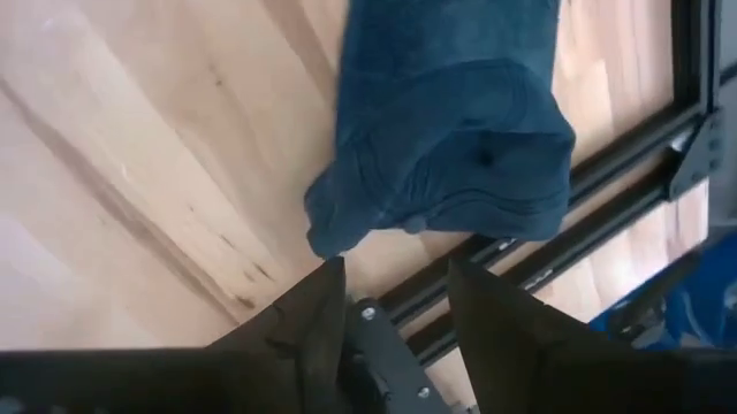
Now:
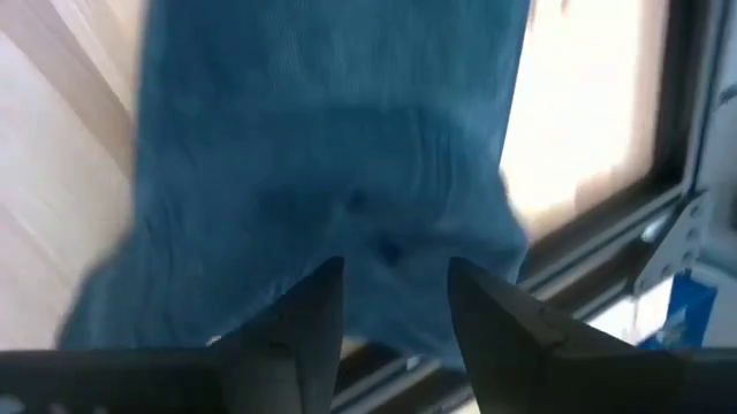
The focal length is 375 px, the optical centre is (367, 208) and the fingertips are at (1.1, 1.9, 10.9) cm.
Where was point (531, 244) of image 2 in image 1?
[577, 162]
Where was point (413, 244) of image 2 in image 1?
[503, 147]
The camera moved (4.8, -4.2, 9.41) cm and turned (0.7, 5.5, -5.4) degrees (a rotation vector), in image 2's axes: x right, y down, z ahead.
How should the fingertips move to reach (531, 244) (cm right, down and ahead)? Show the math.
Same point in image 1: (577, 162)
Lens distortion: small
Corrected for the turn = (577, 162) rotated by (-0.7, -5.5, 5.4) degrees = (535, 186)
Shift in y = 186 - 244 = -58 px
Pixels from centre = 186 - 208 = -22 px
Depth = (focal length * move down - pixels from centre * move ahead) / shift = (375 * (-4.2) - (-22) * 9.41) / (-58) = (-1575 - (-207.02)) / (-58) = -1367.98 / (-58) = 23.6 cm
Right of the camera = (x - centre x) * depth / focal length = (531 - 367) * 23.6 / 375 = 10.3 cm
Down from the camera = (y - centre y) * depth / focal length = (244 - 208) * 23.6 / 375 = 2.3 cm
Offset = (right, down, depth) - fingertips = (10.3, 2.3, 23.6) - (1.1, 1.9, 10.9) = (9.2, 0.4, 12.7) cm
Between the fingers? no
